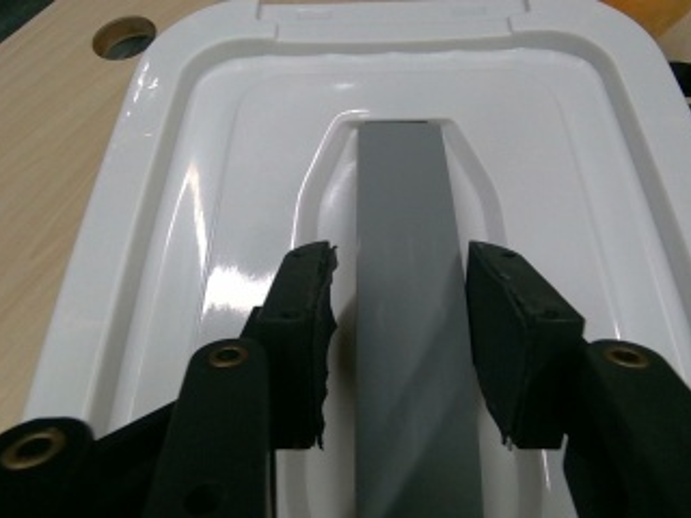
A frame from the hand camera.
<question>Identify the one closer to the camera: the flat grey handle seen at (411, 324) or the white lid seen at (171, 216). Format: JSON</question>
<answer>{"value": "flat grey handle"}</answer>
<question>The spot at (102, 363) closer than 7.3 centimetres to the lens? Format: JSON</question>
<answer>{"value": false}</answer>
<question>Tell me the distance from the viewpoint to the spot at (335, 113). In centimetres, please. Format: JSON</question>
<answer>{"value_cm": 19.1}</answer>
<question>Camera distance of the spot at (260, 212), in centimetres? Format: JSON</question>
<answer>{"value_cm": 17.3}</answer>
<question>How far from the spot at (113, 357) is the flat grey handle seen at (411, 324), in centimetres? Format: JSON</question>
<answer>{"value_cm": 8.5}</answer>
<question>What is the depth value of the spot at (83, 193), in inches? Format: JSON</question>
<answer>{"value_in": 11.9}</answer>
